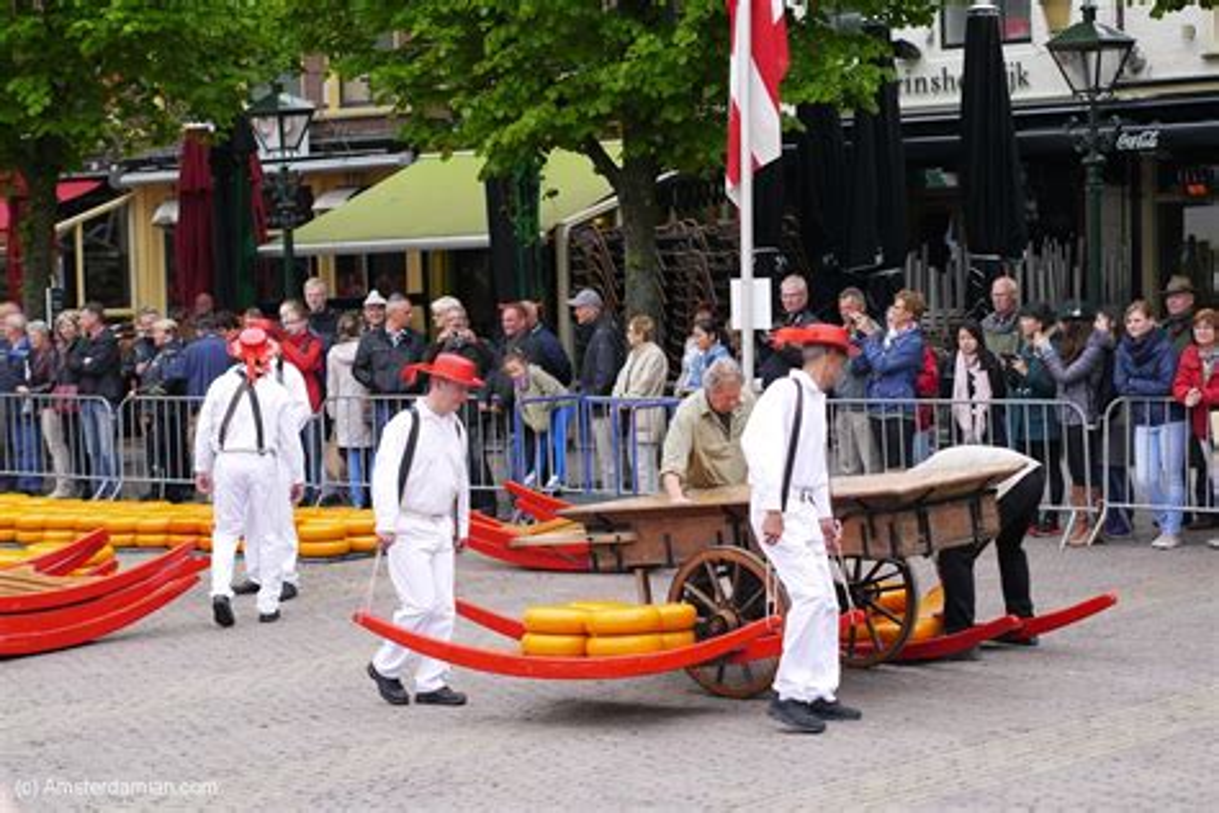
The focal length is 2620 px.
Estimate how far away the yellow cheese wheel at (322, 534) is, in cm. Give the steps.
Endpoints: (298, 533), (345, 527)
Physical size ≈ 34.9 cm
Size in pixels = sqrt((345 - 298)^2 + (533 - 527)^2) = 47 px
Depth = focal length * physical size / size in pixels = 2620 * 34.9 / 47 = 1945.5 cm
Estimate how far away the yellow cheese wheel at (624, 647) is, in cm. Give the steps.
Endpoints: (585, 647), (662, 644)
Physical size ≈ 35.9 cm
Size in pixels = sqrt((662 - 585)^2 + (647 - 644)^2) = 77 px
Depth = focal length * physical size / size in pixels = 2620 * 35.9 / 77 = 1221.5 cm
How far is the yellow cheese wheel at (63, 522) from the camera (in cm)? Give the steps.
Endpoints: (42, 522), (78, 524)
Physical size ≈ 27.3 cm
Size in pixels = sqrt((78 - 42)^2 + (524 - 522)^2) = 36 px
Depth = focal length * physical size / size in pixels = 2620 * 27.3 / 36 = 1986.8 cm
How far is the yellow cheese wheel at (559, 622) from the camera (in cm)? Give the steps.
Endpoints: (523, 619), (587, 621)
Physical size ≈ 30.3 cm
Size in pixels = sqrt((587 - 523)^2 + (621 - 619)^2) = 64 px
Depth = focal length * physical size / size in pixels = 2620 * 30.3 / 64 = 1240.4 cm
